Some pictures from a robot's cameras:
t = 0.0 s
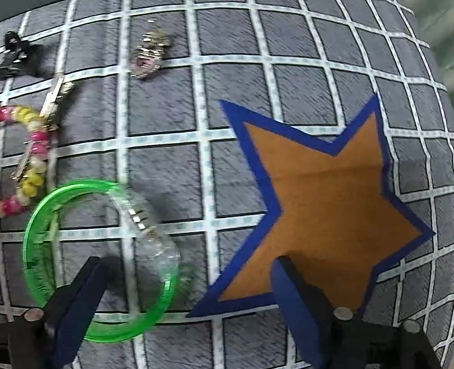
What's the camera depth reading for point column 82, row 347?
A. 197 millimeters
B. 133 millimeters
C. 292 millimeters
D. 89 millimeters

D

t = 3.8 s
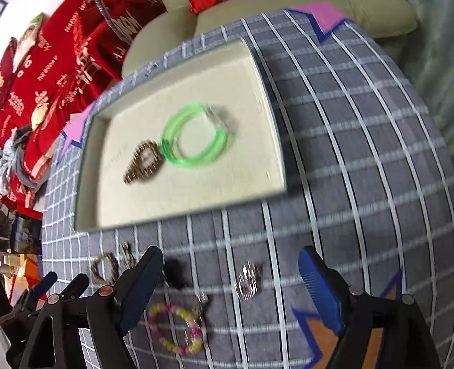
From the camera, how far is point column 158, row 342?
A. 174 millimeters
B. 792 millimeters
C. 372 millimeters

A

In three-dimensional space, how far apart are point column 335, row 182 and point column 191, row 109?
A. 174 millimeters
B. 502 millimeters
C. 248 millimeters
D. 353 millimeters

A

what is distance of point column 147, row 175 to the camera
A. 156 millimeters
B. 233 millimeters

B

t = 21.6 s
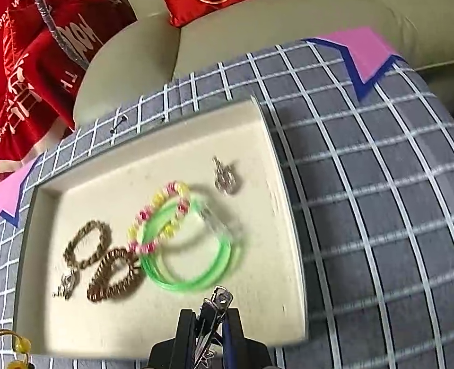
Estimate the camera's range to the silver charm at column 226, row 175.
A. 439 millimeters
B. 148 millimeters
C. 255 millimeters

C

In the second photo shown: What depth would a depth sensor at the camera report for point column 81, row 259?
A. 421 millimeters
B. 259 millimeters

B

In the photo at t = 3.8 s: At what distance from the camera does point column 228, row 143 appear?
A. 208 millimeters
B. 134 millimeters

A

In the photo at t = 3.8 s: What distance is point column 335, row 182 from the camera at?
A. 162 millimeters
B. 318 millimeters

A

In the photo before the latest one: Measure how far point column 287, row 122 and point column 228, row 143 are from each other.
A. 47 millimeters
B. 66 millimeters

B

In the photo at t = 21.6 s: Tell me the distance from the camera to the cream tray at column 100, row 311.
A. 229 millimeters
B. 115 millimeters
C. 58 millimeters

A

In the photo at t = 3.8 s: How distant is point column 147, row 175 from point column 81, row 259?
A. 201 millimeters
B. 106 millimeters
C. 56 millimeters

A

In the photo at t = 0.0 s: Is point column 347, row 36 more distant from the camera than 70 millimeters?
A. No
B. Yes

B

